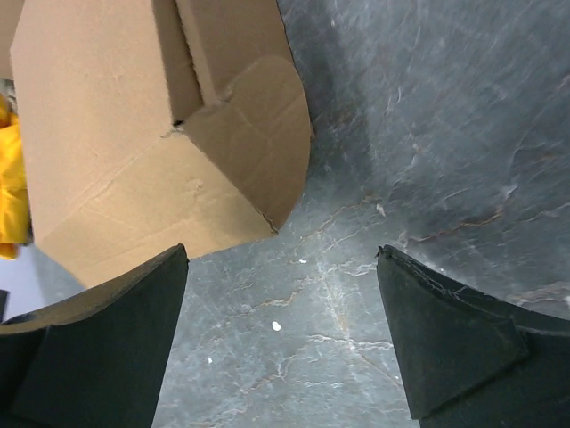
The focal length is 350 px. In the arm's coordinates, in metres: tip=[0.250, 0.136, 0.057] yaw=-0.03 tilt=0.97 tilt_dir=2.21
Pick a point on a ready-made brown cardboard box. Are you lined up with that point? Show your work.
Ready-made brown cardboard box: pixel (163, 107)
Spot straight below the gripper: (340, 235)
Error right in the picture ≈ -0.026 m
Error up in the picture ≈ 0.059 m
Picture right, in the arm's axes = (cos(yaw), sin(yaw)) = (cos(-0.03), sin(-0.03)) = (1.000, -0.030)
Picture up, in the arm's axes = (-sin(yaw), cos(yaw)) = (0.030, 1.000)
Move = error right × picture right + error up × picture up = -0.026 × (1.000, -0.030) + 0.059 × (0.030, 1.000) = (-0.024, 0.060) m
Target = tip + move = (0.250, 0.136) + (-0.024, 0.060) = (0.226, 0.196) m
Length of the move = √((-0.024)² + 0.060²) = 0.065 m
Lined up (within 0.02 m)? 0.065 ≥ 0.02, so no
